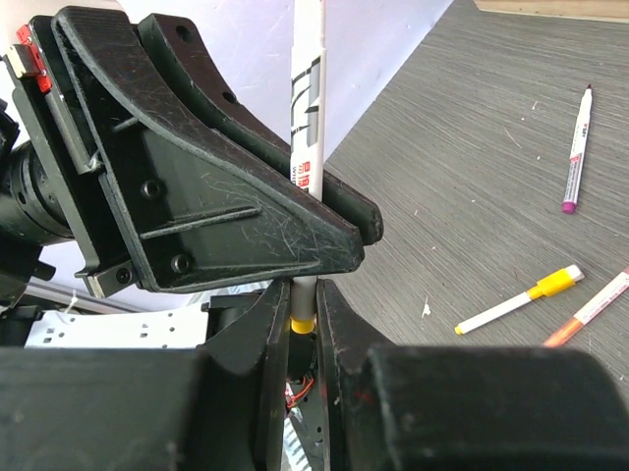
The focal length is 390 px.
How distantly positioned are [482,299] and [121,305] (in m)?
0.60

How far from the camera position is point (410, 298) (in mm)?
422

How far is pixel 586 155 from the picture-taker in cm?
34.9

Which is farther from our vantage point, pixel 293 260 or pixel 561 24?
pixel 561 24

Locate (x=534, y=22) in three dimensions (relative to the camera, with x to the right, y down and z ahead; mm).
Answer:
(262, -255, 446)

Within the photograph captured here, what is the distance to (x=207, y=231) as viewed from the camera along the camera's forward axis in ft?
0.45

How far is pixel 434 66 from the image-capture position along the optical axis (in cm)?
53.7

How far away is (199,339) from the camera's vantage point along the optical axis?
384 millimetres

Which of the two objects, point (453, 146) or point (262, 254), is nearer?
point (262, 254)

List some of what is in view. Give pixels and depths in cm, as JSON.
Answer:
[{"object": "yellow cap", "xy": [302, 322], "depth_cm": 14.3}]

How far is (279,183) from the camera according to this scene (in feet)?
0.40

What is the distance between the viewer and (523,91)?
0.42 meters

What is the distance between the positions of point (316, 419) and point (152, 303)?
1.391ft

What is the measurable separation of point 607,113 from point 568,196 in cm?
9.1

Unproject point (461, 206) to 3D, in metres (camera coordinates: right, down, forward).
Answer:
(0.166, -0.037, 0.421)

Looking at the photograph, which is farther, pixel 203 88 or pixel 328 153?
pixel 328 153

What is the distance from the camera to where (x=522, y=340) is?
12.89 inches

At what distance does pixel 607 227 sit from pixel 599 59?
18.1 cm
